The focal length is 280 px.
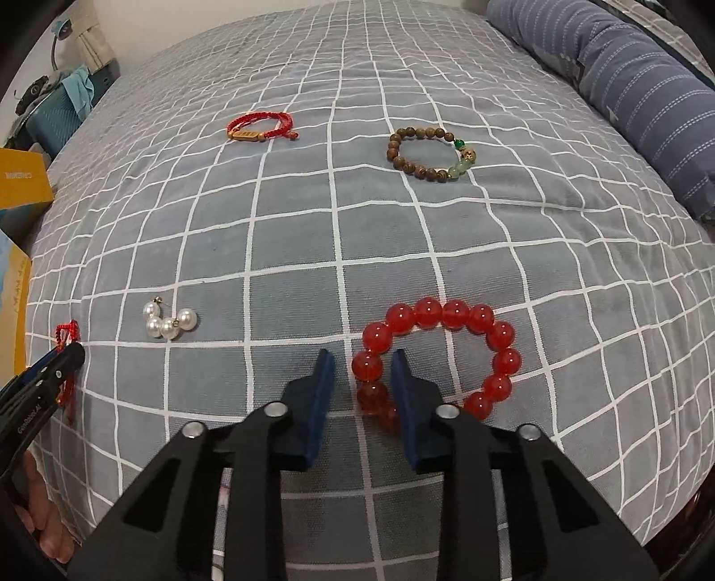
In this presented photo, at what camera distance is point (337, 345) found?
12.3 cm

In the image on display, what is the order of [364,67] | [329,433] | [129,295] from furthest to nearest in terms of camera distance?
[364,67] → [129,295] → [329,433]

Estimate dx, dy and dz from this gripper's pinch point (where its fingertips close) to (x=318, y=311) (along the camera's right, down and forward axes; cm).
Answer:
(-2.3, -2.7, 0.0)

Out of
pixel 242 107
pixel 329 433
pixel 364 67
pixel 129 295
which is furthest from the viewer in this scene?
pixel 364 67

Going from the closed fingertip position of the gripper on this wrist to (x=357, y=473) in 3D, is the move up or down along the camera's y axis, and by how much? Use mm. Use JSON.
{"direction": "down", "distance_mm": 41}

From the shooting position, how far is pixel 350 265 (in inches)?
5.51

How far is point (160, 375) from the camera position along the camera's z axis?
0.11m

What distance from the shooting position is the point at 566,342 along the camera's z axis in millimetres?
119

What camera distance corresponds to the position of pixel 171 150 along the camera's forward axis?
216 mm

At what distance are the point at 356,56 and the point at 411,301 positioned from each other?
455mm

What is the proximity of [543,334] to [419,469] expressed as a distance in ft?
0.34

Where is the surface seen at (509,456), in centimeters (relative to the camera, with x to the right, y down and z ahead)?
(4.1, 4.6, 5.9)

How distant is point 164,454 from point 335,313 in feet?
0.31

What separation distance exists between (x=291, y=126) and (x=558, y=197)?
0.747ft

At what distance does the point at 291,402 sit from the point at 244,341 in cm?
5.5

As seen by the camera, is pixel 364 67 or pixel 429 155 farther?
pixel 364 67

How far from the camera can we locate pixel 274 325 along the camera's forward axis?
0.415ft

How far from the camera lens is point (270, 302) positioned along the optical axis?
132 mm

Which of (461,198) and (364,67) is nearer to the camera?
(461,198)

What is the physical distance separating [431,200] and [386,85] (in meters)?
0.22

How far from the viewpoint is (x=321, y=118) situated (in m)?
0.21

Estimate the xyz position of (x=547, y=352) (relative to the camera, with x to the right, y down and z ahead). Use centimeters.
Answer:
(9.5, 3.2, 11.8)

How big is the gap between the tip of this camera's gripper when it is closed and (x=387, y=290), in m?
0.04

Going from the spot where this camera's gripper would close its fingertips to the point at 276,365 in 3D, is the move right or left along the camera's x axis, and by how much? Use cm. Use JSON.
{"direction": "left", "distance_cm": 4.2}

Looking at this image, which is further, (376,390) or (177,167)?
(177,167)

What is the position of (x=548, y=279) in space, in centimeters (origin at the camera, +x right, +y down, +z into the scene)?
(10.6, -0.7, 13.5)

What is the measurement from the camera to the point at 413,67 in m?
0.31
